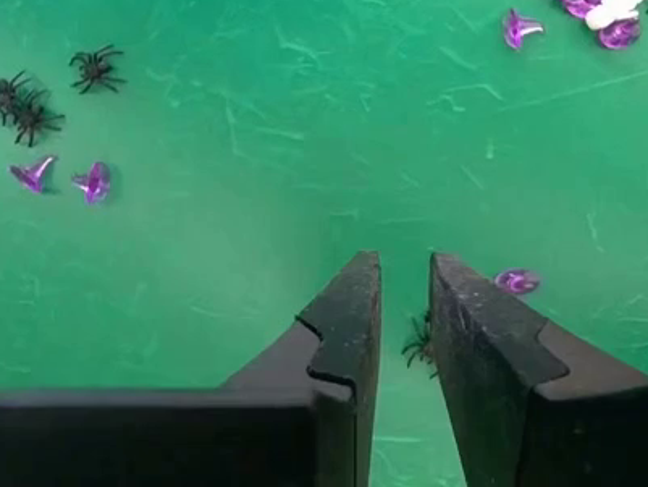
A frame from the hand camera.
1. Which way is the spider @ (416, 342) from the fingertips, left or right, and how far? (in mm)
right by 18 mm
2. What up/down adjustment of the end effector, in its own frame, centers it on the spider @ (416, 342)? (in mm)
down by 119 mm
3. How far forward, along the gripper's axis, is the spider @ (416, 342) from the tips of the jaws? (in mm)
about 142 mm
